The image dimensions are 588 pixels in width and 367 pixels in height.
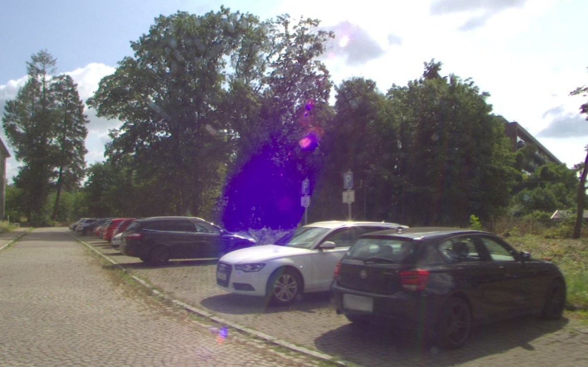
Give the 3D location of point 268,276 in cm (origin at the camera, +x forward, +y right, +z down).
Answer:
(824, -46, 160)

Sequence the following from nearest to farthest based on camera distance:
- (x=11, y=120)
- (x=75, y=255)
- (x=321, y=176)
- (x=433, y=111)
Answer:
(x=75, y=255) < (x=433, y=111) < (x=321, y=176) < (x=11, y=120)

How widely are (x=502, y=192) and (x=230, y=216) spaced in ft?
104

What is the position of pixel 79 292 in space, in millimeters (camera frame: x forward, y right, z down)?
(8992, -4314, 2105)

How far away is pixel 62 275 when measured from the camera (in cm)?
1139

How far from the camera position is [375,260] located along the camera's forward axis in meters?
6.09

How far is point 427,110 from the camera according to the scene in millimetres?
47243

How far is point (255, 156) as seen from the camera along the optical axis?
43112 mm

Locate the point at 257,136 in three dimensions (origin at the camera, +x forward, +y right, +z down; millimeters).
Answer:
(42955, -3421, -4181)

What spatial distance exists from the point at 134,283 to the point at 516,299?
7.87m

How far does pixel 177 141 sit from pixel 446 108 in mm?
27543

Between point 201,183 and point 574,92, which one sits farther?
point 201,183

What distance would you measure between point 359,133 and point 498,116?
16824mm

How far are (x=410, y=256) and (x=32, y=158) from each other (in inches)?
3109

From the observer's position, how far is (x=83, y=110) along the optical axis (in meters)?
76.3

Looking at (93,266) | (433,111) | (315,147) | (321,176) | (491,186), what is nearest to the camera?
(93,266)

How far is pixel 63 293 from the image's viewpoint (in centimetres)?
873

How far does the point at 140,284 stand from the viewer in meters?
10.3

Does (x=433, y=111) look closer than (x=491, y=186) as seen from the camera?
No

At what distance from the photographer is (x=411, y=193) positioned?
5504 centimetres

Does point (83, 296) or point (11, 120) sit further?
point (11, 120)

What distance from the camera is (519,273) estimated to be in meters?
6.79

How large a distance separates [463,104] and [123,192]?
35.0m
